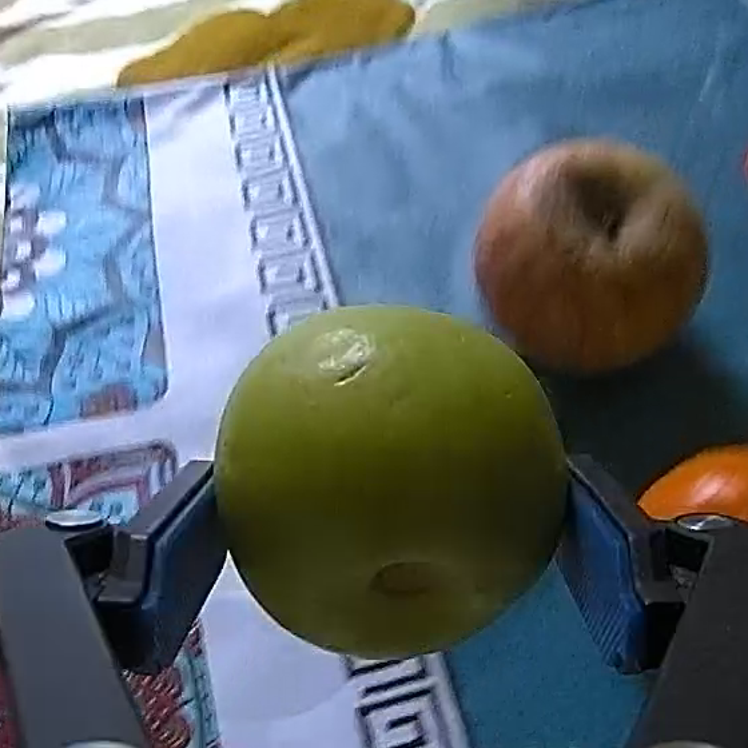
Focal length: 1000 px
What's the green apple located at (390, 453)'s width (millimetres)? Number only.
47
